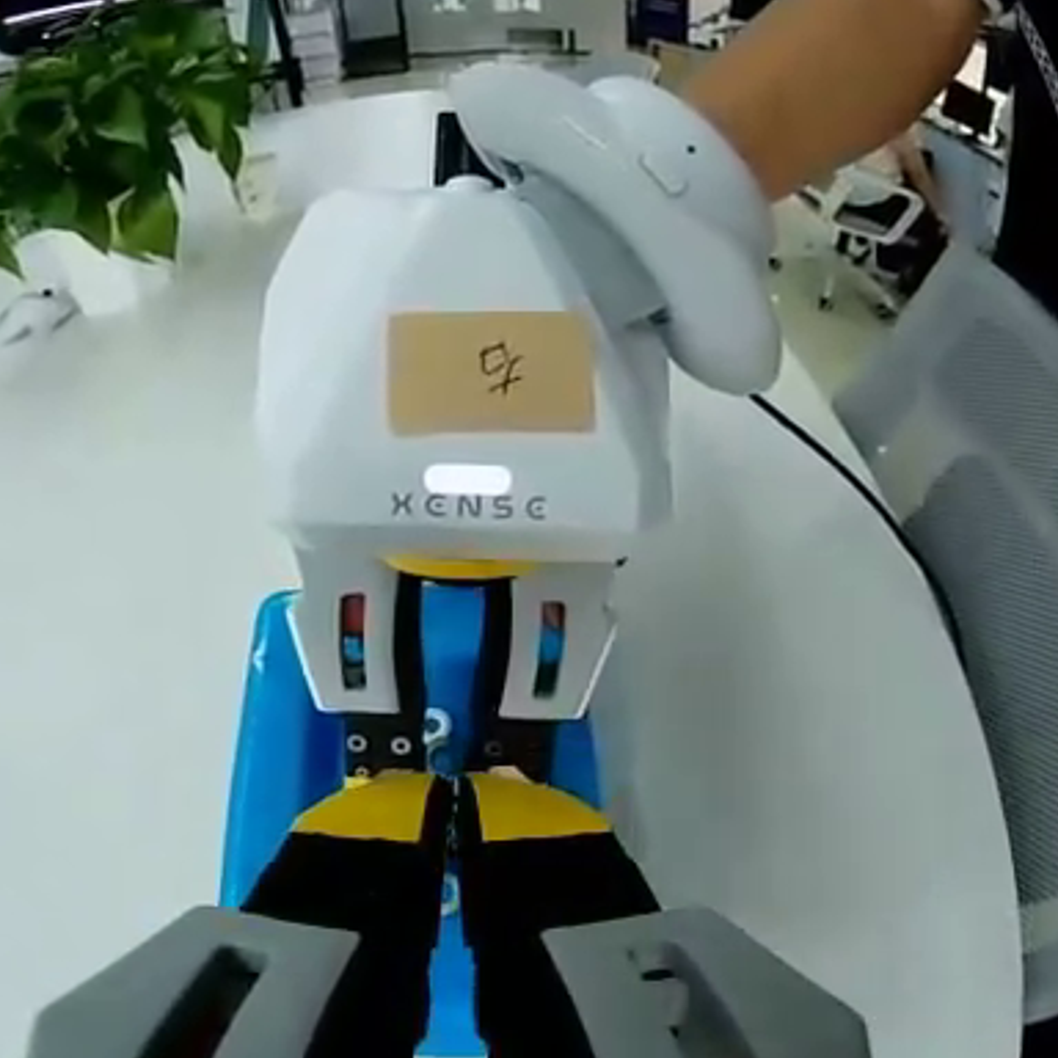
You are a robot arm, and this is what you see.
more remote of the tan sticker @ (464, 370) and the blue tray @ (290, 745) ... the blue tray
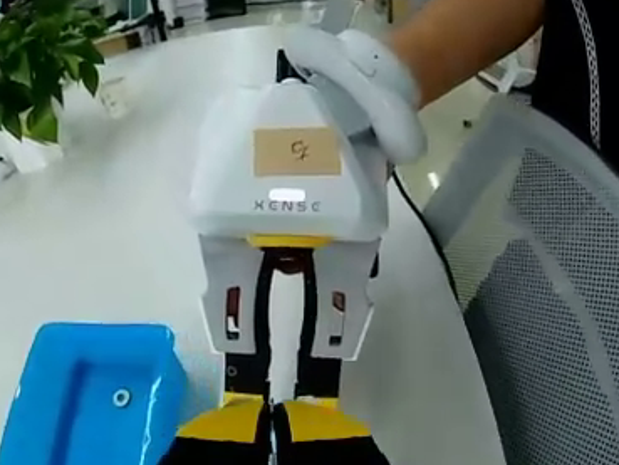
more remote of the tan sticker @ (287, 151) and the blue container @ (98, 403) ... the blue container
